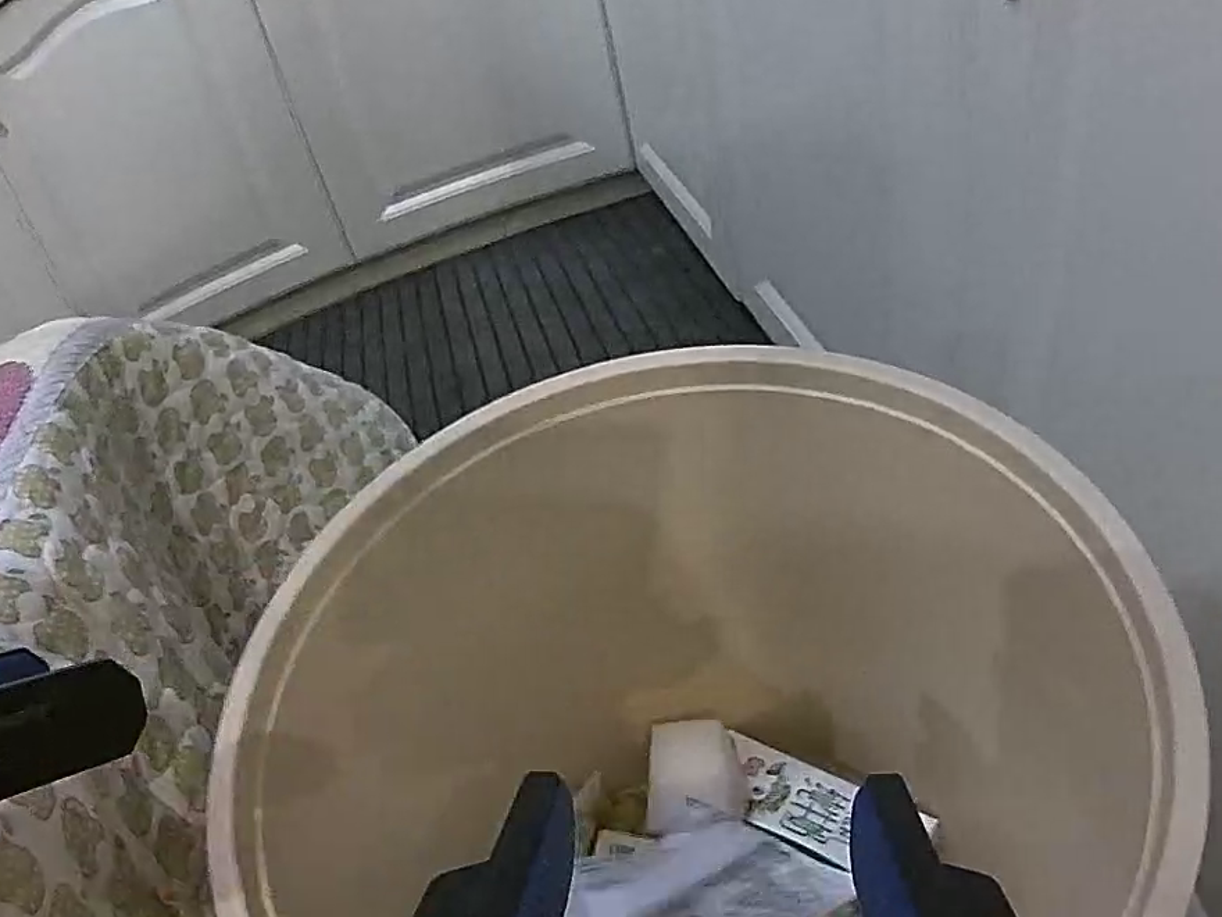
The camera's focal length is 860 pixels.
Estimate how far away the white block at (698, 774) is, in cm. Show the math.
Physical span ~ 4.6 cm
Edge pixels: (647, 780), (742, 770)
Apparent span = sqrt((742 - 647)**2 + (780 - 770)**2) = 96 px
Depth = focal length * physical span / apparent span = 860 * 4.6 / 96 = 41.2 cm
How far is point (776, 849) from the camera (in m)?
0.32
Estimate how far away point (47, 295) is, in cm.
102.5
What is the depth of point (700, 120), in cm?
84.8
